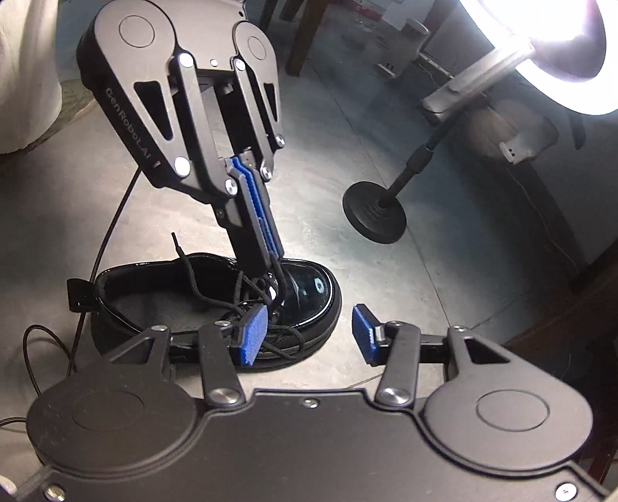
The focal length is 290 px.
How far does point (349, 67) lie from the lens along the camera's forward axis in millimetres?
777

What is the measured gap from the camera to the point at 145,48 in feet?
0.225

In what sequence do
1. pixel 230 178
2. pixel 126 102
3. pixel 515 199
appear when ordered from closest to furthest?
pixel 126 102 < pixel 230 178 < pixel 515 199

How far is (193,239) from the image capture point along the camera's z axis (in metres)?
0.314

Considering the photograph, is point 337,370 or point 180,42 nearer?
point 180,42

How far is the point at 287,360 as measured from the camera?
0.271 meters

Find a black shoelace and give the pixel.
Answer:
[192, 279]

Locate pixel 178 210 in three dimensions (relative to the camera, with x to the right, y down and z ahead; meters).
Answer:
(-0.161, -0.042, 0.323)

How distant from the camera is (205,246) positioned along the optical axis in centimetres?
31.6

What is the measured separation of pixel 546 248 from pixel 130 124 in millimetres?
1107

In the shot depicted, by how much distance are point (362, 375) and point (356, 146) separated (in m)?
0.418

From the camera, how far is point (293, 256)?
35.7 centimetres

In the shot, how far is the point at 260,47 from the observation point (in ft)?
0.428

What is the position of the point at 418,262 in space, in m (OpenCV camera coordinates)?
(0.173, 0.028, 0.444)

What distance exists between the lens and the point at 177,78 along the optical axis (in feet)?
0.267

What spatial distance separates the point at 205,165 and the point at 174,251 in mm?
235

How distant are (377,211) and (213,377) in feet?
1.310

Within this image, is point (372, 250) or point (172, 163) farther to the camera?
point (372, 250)
